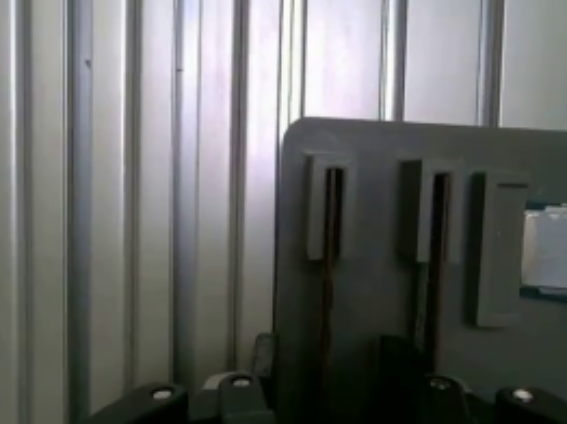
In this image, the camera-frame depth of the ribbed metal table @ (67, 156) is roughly 172 millimeters.
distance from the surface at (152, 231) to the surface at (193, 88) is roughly 56 millimeters
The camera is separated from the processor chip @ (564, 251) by 166 millimeters.
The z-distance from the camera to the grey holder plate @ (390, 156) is 167 millimeters.
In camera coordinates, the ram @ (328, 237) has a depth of 155 millimeters.
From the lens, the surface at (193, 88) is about 172 millimeters away.
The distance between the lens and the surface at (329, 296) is 160 millimeters.
